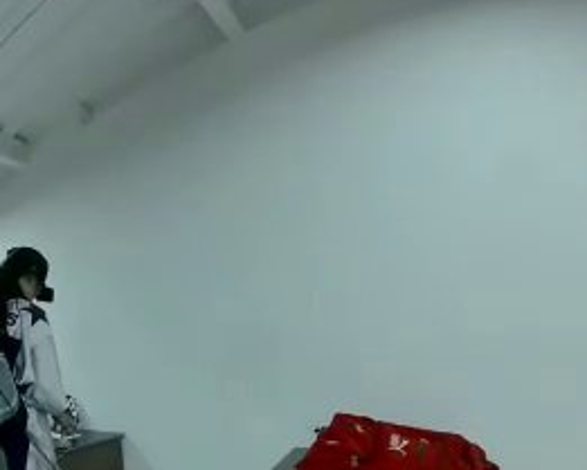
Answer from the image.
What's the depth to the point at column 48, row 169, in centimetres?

about 209.8 cm

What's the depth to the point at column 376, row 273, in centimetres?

about 127.1 cm

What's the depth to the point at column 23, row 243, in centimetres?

about 200.8 cm

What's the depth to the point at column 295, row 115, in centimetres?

about 156.5 cm

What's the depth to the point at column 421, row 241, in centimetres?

about 126.4 cm

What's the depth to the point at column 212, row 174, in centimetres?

about 161.2 cm

